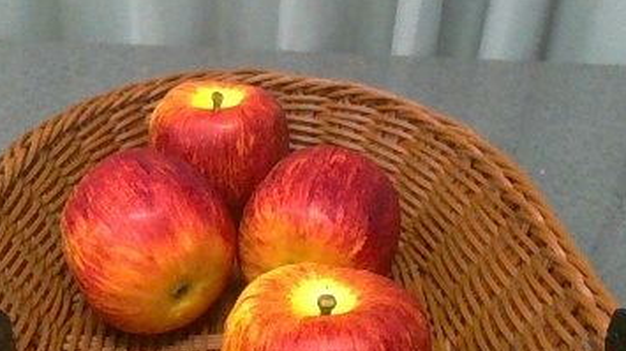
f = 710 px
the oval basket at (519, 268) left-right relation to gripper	Right.
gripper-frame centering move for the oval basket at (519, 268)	Right 10.2 cm / down 10.5 cm.
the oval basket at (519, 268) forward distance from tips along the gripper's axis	14.2 cm.
